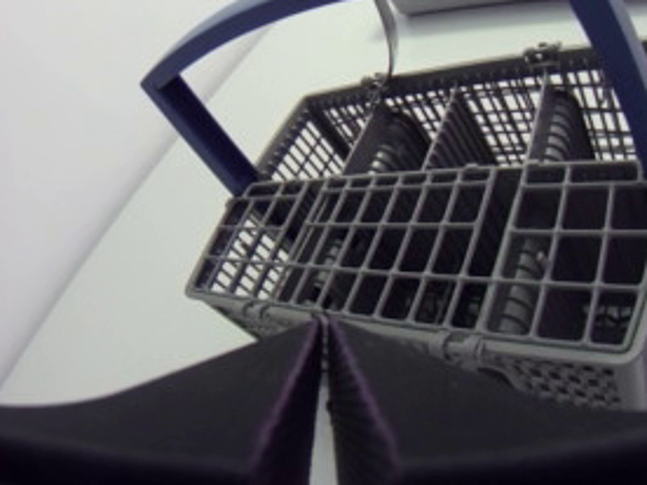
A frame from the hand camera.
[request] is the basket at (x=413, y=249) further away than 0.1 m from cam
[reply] yes
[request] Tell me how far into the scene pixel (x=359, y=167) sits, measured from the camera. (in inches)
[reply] 11.1 in
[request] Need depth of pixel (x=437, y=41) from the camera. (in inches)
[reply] 20.2 in
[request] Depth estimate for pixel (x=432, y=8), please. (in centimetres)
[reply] 54.8 cm
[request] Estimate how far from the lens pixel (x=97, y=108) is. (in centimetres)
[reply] 67.8 cm
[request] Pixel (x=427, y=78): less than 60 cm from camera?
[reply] yes
